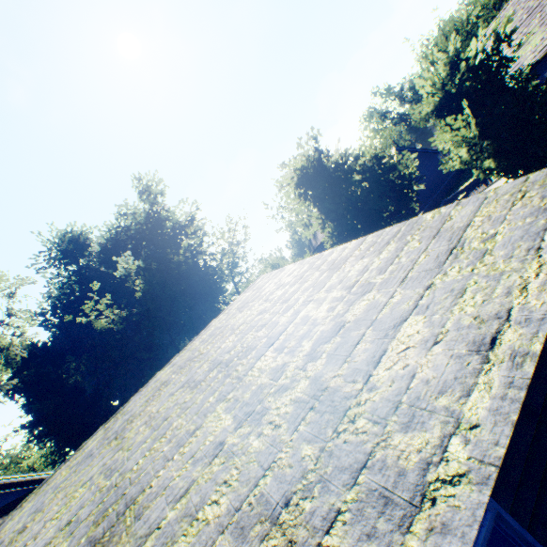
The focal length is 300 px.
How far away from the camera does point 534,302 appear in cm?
190

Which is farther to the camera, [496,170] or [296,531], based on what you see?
[496,170]

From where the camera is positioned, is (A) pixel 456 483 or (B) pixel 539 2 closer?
(A) pixel 456 483

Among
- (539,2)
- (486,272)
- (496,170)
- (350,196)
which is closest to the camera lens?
(486,272)

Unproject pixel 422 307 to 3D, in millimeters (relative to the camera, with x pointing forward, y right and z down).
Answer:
(2617, 1305, 304)

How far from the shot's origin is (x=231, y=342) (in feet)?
18.3

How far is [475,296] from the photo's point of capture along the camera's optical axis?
230 cm

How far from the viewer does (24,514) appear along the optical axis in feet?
17.4

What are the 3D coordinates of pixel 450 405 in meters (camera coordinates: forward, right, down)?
(1.69, 1.01, 0.76)

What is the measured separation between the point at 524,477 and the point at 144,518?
3.86 m

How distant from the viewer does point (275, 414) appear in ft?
9.02

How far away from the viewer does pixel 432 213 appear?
426 cm

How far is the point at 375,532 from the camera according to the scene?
1.40 metres

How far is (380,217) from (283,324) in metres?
9.09

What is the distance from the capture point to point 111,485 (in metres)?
3.86

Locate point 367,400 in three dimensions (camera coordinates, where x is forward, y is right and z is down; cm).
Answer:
(214, 68, 92)

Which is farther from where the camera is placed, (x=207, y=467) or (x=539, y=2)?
(x=539, y=2)

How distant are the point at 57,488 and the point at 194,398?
3.43m

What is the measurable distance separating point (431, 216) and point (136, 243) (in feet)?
162

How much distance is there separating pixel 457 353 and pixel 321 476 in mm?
1184

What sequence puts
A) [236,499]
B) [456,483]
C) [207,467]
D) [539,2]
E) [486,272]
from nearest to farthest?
[456,483], [236,499], [486,272], [207,467], [539,2]

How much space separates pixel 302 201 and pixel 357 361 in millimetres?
12044

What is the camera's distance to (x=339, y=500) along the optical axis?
5.41 feet
